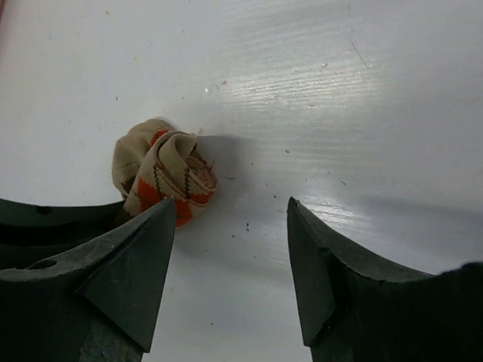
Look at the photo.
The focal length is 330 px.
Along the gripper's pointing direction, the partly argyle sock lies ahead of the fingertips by 0.051 m.
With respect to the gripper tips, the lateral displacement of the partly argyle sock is 0.047 m left.
